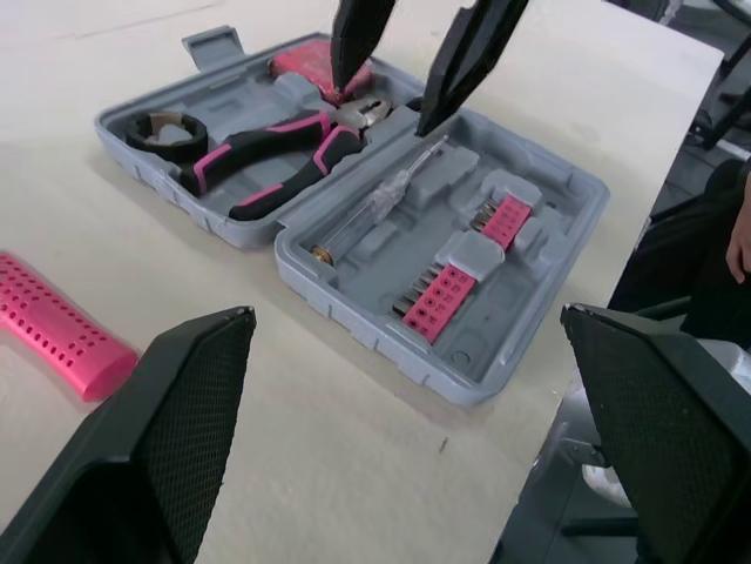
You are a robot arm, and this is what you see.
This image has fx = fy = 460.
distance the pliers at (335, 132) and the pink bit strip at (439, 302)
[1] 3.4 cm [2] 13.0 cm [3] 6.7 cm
[2] 13.0 cm
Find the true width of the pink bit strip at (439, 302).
1.6 cm
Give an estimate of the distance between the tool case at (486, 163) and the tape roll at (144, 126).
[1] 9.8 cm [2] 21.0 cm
[2] 21.0 cm
